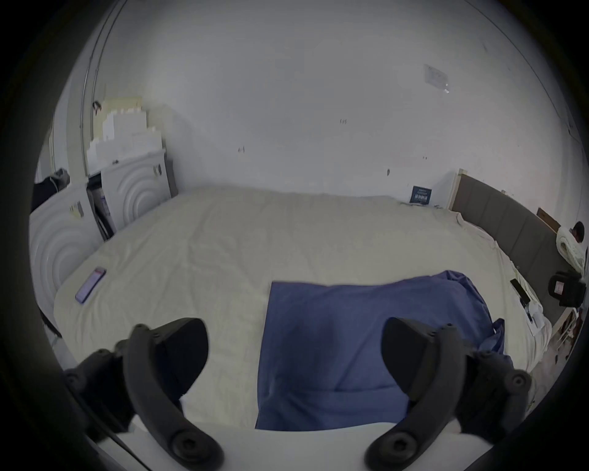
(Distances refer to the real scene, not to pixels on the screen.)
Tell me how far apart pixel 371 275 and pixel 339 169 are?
80.5 centimetres

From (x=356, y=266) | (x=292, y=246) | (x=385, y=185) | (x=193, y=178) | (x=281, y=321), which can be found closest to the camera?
(x=281, y=321)

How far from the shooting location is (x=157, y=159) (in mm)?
887

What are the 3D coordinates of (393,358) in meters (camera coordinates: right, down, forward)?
(0.051, 0.063, 0.066)

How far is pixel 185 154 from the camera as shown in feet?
3.481

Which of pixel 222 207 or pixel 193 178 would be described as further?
pixel 193 178

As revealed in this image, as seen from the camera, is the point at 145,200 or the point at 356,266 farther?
the point at 145,200

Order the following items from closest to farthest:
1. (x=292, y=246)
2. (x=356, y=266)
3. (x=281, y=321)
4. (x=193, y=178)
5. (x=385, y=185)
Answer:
(x=281, y=321) → (x=356, y=266) → (x=292, y=246) → (x=385, y=185) → (x=193, y=178)

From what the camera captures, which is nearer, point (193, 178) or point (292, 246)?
point (292, 246)

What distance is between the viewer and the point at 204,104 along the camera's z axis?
86.0 cm

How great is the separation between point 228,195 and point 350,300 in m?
0.880

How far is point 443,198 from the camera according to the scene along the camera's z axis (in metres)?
1.017

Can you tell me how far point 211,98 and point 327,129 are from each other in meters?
0.815

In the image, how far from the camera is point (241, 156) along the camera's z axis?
1054 mm

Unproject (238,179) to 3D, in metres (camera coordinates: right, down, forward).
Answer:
(-0.397, -0.397, 1.143)

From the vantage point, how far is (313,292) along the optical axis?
398 mm

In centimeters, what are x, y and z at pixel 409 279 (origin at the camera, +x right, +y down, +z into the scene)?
(33.0, 12.4, 42.0)

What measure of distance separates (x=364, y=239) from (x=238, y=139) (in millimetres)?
987

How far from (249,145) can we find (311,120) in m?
0.425

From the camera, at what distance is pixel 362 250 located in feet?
1.762

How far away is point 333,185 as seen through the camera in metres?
1.099

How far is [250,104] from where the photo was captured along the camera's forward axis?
2.837 feet

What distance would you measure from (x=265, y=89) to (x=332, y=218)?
90.0 centimetres
